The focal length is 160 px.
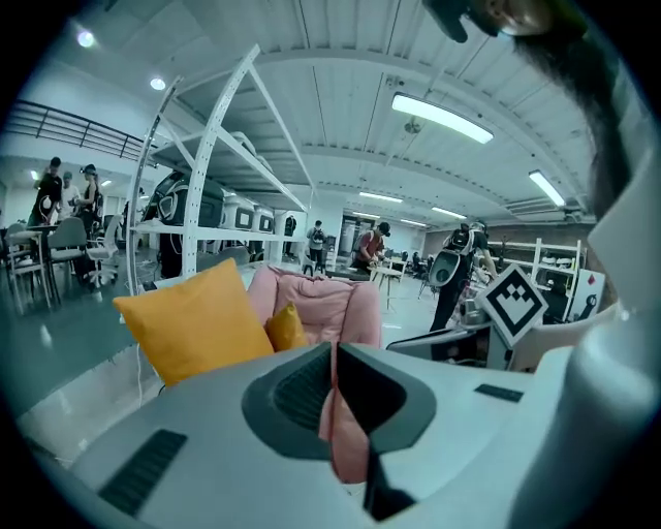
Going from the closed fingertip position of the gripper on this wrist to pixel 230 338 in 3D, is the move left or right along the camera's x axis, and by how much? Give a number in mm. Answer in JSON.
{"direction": "left", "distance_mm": 276}

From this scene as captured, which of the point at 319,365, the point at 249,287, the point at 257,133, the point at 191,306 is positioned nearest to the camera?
the point at 319,365

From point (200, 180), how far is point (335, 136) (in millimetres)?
2626

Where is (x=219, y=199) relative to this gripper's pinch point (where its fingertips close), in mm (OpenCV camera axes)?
(-598, -393, 563)

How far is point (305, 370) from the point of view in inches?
2.82

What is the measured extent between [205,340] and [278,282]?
0.47 m

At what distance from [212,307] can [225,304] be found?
0.05m

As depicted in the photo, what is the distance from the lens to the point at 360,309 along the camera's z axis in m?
0.64

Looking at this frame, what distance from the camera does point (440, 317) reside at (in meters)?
1.59

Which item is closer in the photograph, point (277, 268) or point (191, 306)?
point (191, 306)

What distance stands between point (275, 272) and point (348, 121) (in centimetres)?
239.4

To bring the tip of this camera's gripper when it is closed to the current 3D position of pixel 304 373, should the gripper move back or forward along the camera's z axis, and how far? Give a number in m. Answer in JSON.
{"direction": "back", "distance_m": 0.039}

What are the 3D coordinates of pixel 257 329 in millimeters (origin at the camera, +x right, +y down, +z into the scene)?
(-250, 213, 469)

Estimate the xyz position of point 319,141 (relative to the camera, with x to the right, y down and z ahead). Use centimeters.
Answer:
(-23.8, -221.9, 234.9)

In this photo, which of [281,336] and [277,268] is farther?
[277,268]

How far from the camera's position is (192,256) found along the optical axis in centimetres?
43.8

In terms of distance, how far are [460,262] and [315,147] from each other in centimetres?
300.2

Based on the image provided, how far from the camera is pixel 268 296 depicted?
0.67 metres

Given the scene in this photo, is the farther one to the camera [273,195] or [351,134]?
[351,134]

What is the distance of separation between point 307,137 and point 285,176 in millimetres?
1174

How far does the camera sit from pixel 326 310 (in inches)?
26.69

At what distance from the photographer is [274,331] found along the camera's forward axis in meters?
0.54

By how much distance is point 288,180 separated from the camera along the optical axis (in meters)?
1.97

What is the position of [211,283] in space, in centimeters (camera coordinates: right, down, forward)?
(-33.0, 5.0, 35.9)

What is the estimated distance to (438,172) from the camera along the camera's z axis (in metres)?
2.43

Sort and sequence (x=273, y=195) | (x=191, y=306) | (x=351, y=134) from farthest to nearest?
(x=351, y=134), (x=273, y=195), (x=191, y=306)

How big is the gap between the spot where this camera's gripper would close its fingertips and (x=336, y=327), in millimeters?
593
